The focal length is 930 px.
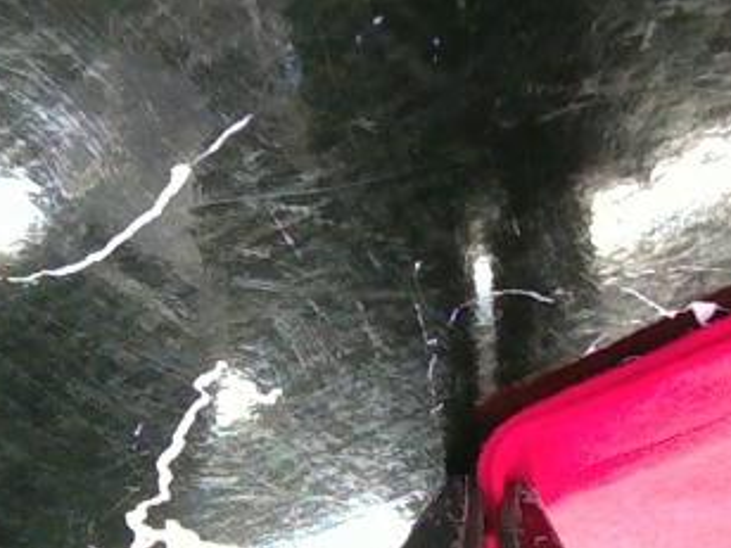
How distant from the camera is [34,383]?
137mm

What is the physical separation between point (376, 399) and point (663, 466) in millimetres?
44

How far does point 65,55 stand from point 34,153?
13mm

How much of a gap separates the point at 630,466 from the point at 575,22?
6.9 cm

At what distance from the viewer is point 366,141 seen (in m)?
0.11

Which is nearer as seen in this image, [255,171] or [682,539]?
[255,171]

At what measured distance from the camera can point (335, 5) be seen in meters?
0.10

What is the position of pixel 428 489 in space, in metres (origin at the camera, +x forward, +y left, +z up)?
(0.146, -0.010, -0.035)

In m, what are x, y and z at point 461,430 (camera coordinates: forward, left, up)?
(0.137, -0.014, -0.024)

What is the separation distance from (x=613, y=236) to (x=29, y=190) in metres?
0.07

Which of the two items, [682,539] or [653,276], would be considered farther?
[682,539]

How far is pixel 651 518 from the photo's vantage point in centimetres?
14.1

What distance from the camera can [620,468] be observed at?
5.28 inches

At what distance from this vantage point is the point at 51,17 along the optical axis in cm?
10.3

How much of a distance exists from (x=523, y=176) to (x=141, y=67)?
43mm

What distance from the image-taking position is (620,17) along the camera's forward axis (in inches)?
3.77

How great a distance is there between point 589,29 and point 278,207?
0.04 meters

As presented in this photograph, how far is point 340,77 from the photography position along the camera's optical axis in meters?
0.10

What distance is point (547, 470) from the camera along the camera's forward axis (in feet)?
0.44

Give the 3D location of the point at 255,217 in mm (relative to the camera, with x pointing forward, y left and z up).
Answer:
(116, 13, 7)

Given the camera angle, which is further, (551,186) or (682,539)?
(682,539)
